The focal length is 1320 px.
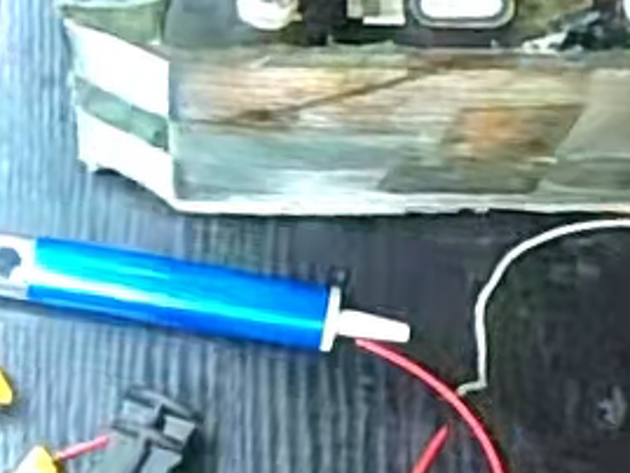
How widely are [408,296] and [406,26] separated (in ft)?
0.35

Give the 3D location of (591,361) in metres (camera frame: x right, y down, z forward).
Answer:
(0.084, 0.038, 0.410)

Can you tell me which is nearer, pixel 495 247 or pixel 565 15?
pixel 565 15

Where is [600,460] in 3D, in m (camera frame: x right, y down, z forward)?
(0.085, 0.067, 0.402)

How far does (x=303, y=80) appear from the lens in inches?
13.27

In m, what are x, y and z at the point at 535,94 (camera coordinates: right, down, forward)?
(0.056, -0.036, 0.345)

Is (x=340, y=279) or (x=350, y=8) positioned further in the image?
(x=340, y=279)

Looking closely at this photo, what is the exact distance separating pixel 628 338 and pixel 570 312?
0.02 metres

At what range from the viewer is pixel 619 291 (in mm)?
415

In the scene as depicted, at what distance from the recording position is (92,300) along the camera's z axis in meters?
0.40

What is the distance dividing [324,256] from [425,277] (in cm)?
3.2

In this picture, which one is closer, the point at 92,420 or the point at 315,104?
the point at 315,104

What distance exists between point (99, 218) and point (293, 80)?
0.349 feet

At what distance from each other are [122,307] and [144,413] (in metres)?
0.04

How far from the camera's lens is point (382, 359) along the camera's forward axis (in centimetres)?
40.4

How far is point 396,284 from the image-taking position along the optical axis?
410 mm

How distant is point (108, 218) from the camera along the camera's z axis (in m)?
0.42

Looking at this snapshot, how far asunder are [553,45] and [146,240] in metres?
0.15

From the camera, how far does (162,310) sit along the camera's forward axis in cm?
39.4

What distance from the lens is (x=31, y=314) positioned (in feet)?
1.32

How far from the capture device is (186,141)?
14.66 inches
